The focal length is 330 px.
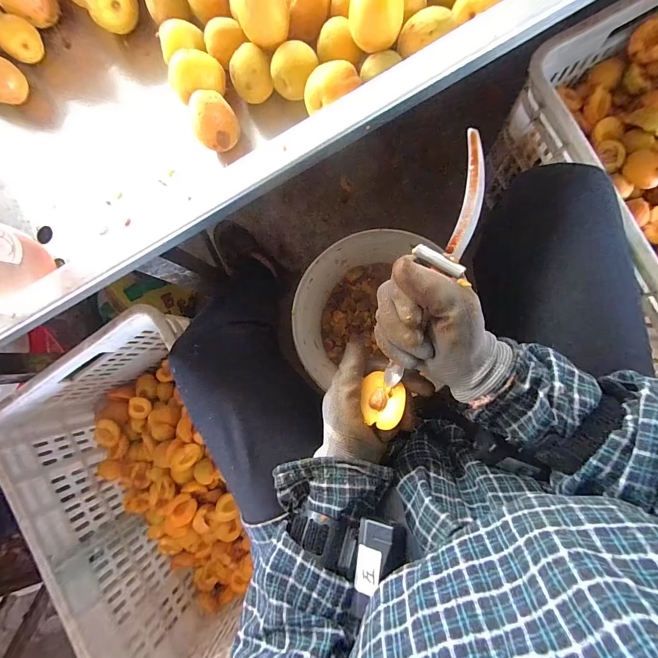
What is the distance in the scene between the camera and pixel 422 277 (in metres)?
0.212

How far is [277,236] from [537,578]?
0.707 meters

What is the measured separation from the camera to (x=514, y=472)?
0.955ft

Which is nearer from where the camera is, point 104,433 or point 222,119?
point 222,119

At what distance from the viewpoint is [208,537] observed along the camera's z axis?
616mm

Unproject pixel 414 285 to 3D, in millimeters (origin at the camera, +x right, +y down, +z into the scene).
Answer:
(56, -28, 214)

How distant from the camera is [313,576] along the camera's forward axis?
0.258 metres

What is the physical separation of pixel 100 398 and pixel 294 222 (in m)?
0.570

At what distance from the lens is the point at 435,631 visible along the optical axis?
0.186 meters

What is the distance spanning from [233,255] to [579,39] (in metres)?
0.641

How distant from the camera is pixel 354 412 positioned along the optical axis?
292mm

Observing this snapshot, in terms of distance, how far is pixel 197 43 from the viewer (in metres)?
0.304

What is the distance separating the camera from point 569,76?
0.491 meters

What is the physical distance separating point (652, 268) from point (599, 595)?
1.290 feet

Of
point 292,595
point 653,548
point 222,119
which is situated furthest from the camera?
point 222,119

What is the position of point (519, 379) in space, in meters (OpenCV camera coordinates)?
(0.136, 0.036, 0.234)

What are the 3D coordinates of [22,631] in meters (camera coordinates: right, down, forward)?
(-0.625, 0.617, 0.671)

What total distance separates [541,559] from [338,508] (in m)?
0.146

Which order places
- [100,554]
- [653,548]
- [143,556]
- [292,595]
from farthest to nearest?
[143,556]
[100,554]
[292,595]
[653,548]

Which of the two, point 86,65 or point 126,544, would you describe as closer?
point 86,65

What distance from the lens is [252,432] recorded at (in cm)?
31.6

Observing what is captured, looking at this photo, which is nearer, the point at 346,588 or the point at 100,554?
the point at 346,588

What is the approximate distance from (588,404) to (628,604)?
114mm
